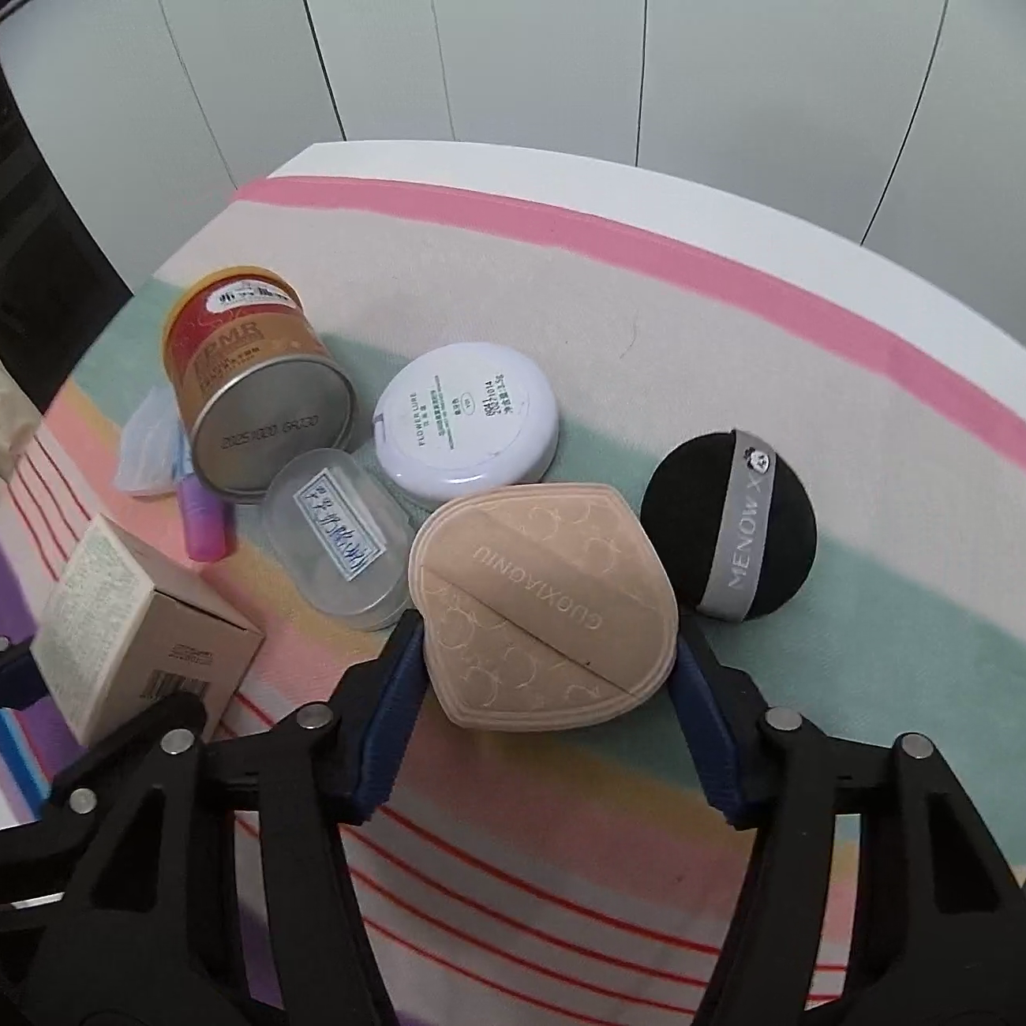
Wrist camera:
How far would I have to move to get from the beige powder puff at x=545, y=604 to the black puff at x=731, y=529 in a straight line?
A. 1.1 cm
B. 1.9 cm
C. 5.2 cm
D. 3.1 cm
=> C
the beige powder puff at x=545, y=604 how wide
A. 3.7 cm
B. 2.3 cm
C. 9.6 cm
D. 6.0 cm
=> D
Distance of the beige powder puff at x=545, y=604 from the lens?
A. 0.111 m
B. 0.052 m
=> A
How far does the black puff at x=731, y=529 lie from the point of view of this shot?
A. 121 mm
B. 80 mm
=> A
